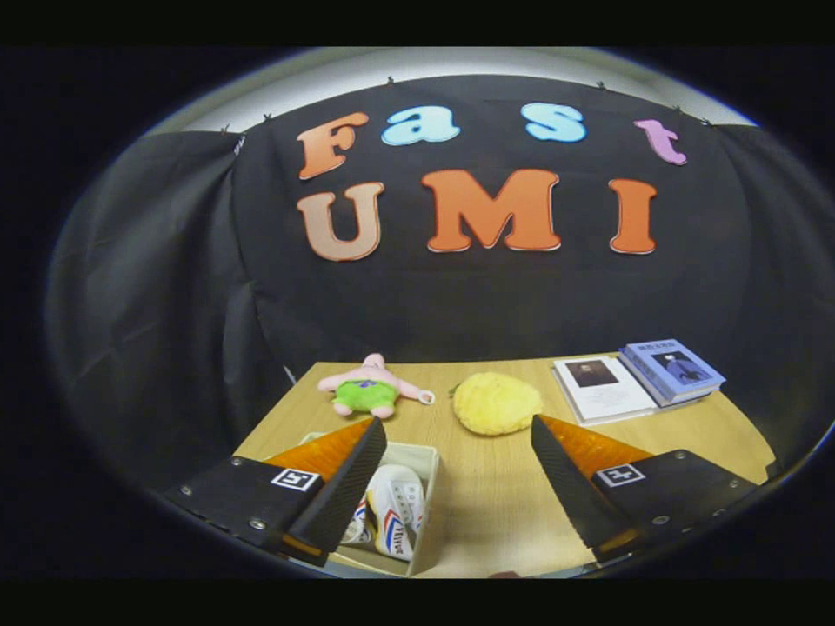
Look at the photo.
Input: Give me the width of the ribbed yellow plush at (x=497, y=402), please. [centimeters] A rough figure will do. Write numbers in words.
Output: Seventeen centimetres
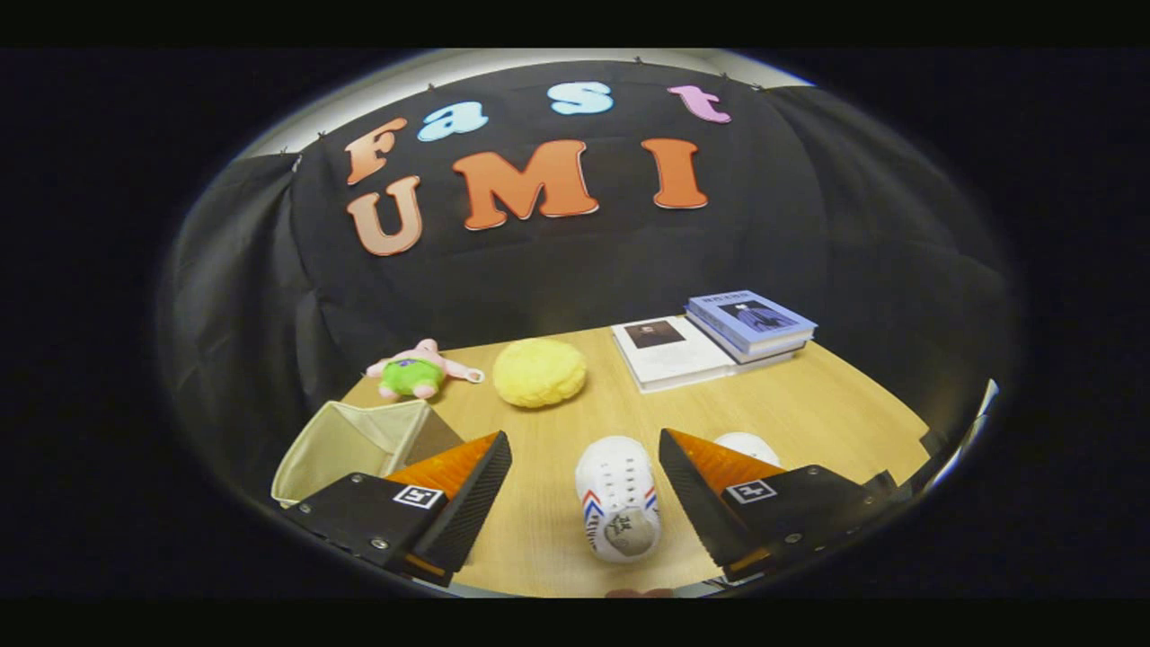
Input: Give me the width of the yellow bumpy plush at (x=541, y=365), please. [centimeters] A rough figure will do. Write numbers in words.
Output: Fifteen centimetres
